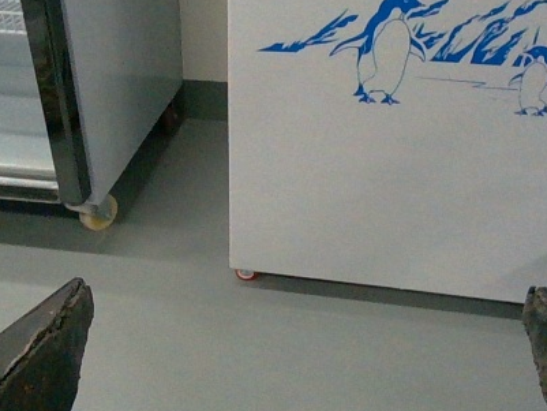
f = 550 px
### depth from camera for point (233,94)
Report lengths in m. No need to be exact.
0.64 metres

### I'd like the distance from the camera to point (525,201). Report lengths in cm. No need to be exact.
67 centimetres

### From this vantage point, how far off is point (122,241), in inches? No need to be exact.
36 inches

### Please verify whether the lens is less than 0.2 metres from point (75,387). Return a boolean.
True

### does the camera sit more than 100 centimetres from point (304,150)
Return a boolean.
False

